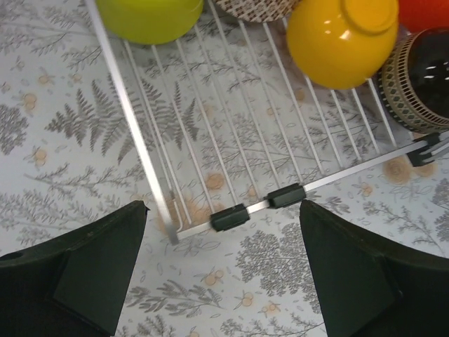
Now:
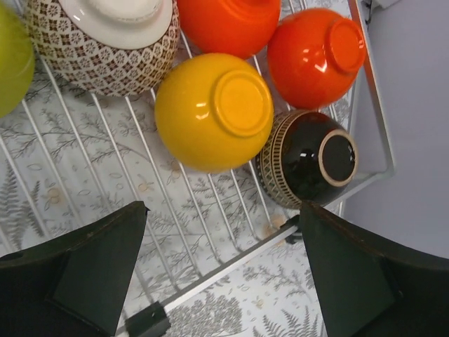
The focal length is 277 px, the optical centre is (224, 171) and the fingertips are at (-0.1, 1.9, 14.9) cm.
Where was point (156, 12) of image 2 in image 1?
out of view
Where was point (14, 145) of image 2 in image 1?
[180, 71]
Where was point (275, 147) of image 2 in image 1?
[399, 63]
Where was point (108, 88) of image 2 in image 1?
[253, 11]
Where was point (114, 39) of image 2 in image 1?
out of view
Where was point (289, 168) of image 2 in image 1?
[416, 82]
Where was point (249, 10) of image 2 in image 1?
out of view
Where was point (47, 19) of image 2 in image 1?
out of view
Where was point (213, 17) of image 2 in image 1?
out of view
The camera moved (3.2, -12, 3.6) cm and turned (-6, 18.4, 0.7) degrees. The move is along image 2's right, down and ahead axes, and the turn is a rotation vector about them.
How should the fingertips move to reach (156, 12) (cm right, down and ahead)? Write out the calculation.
In image 1: out of view, so can't triangulate
Depth: about 18.3 cm
Right of the camera: about -4.6 cm
Down from the camera: about -10.7 cm
Offset = (right, down, depth) - fingertips = (-4.6, -10.7, 18.3) - (-0.1, 1.9, 14.9) = (-4.5, -12.6, 3.4) cm
Between the fingers? no
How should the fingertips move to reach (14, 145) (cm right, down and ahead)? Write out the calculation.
In image 1: (180, 71)
Lens distortion: small
Without the rotation = (180, 71) rotated by (6, -18.4, -0.7) degrees = (74, 24)
Disparity in y = 24 - 145 = -121 px
Pixels from centre = 24 - 171 = -147 px
Depth = (focal length * move down - pixels from centre * move ahead) / disparity = (277 * (-12) - (-147) * 3.6) / (-121) = (-3324 - (-529.2)) / (-121) = -2794.8 / (-121) = 23.1 cm
Right of the camera: about -17.8 cm
Down from the camera: about -2.2 cm
Offset = (right, down, depth) - fingertips = (-17.8, -2.2, 23.1) - (-0.1, 1.9, 14.9) = (-17.7, -4.1, 8.2) cm
Between the fingers? no
